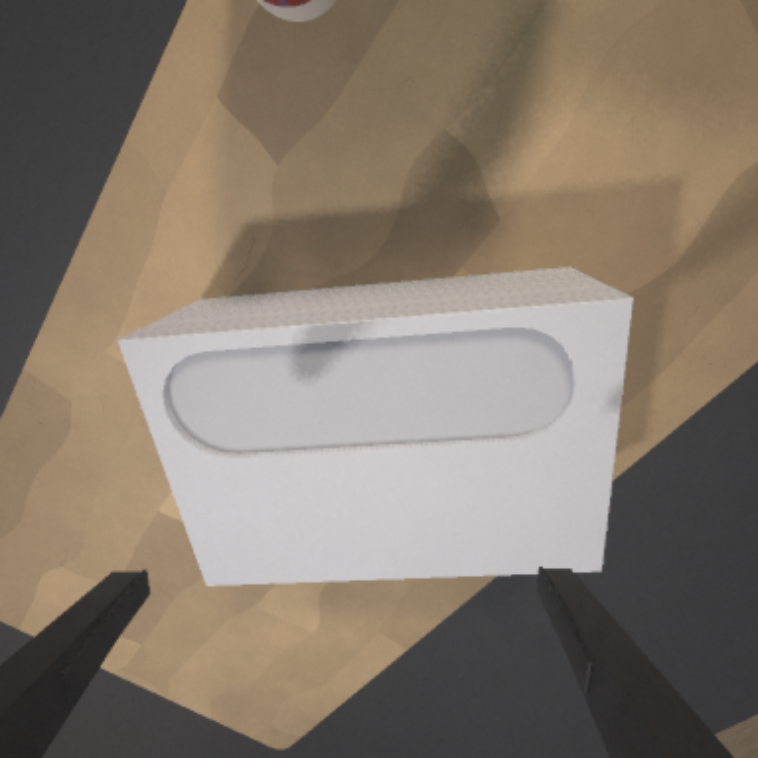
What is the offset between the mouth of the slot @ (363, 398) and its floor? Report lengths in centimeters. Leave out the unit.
0.3

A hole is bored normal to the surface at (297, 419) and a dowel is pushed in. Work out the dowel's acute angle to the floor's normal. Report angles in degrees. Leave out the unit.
0

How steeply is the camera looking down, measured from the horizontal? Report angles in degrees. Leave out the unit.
66

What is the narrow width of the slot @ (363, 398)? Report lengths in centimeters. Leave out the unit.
4.6

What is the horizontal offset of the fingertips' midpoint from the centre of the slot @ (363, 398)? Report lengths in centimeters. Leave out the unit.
2.8

